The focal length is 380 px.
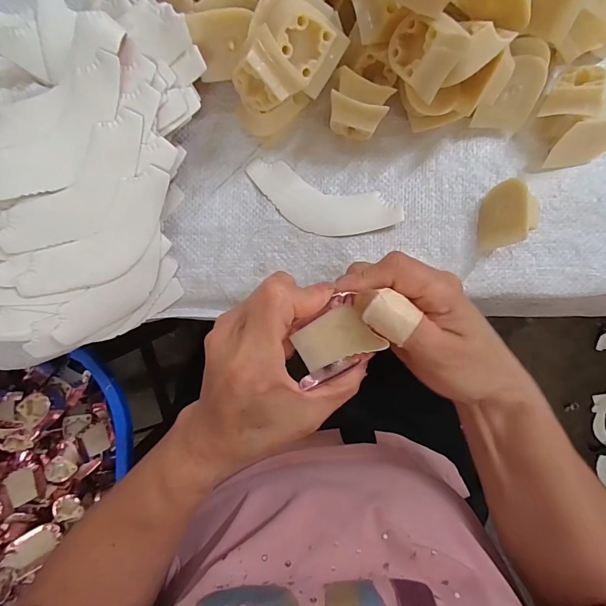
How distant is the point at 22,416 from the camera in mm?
399

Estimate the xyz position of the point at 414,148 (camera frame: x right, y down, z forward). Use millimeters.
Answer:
(83, -116, 282)

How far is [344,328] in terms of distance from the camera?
0.656ft

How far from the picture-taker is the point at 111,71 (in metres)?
0.22

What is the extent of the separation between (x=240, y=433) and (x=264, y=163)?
0.19 metres

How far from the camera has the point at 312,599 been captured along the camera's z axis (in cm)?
19.9

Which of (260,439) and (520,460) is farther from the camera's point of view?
(520,460)

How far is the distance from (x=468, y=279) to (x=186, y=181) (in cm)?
22.3

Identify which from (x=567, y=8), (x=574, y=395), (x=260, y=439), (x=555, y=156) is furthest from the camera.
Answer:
(x=574, y=395)

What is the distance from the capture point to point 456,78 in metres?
0.23

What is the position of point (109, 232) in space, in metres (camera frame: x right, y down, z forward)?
(-0.128, -0.047, 0.249)

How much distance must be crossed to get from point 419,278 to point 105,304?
21.2cm

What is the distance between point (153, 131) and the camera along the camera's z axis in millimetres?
237

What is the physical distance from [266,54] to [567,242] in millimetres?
249

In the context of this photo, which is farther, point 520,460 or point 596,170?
point 596,170

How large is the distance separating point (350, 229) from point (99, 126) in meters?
0.18

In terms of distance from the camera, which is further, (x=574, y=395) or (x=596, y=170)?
(x=574, y=395)

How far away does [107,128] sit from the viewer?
0.23m

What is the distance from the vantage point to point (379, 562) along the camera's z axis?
23.0 centimetres

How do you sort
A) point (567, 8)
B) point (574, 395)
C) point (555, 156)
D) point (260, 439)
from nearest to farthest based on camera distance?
1. point (260, 439)
2. point (567, 8)
3. point (555, 156)
4. point (574, 395)

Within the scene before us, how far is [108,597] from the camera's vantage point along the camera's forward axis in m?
0.22

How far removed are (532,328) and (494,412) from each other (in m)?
0.89

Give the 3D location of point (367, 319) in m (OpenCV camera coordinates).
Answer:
(0.032, 0.008, 0.188)
